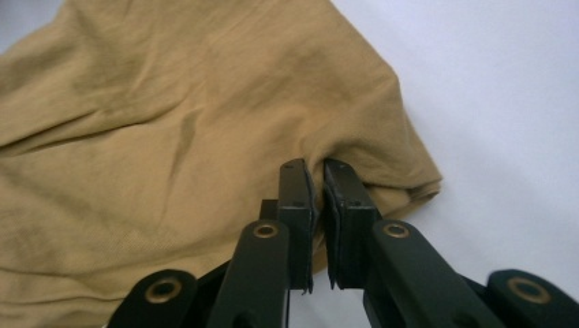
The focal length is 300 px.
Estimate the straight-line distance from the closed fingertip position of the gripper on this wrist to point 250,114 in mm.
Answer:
34

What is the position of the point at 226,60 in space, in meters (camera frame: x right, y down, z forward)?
(-0.027, -0.044, 0.127)

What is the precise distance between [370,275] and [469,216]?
78 mm

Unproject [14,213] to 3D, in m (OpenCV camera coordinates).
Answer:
(-0.104, 0.019, 0.112)

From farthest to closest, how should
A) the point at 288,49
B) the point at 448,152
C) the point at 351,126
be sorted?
the point at 448,152
the point at 288,49
the point at 351,126

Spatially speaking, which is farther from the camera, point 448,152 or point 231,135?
point 448,152

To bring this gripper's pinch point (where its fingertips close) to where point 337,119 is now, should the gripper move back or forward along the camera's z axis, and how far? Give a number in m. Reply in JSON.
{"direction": "back", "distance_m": 0.020}

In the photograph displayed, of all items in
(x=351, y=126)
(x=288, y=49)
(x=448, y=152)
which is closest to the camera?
(x=351, y=126)

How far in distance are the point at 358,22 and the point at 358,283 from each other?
0.145 meters

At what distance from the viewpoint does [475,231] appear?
12.0 cm

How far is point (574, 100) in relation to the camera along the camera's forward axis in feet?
0.447

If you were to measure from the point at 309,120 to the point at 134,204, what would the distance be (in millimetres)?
68

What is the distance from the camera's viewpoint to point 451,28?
0.519ft

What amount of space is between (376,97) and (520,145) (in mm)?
87

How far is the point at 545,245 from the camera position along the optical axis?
0.378 feet

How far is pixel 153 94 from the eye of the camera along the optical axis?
5.11 inches

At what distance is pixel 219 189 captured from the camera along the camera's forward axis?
0.100 metres

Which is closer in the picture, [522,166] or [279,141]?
[279,141]

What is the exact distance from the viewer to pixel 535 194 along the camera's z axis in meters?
0.123

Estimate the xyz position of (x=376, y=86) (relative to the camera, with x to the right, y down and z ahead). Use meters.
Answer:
(0.028, -0.025, 0.095)

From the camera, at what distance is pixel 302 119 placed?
0.345 feet

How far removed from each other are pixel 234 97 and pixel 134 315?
8.4 centimetres

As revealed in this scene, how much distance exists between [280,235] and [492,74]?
0.474 feet

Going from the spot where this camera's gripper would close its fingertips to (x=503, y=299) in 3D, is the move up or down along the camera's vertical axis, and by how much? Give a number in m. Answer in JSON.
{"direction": "down", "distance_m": 0.018}

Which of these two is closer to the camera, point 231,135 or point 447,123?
point 231,135

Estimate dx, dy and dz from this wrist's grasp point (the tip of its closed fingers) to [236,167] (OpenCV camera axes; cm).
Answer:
(-2.7, -0.5, -1.1)

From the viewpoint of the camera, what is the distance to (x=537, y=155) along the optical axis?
0.422ft
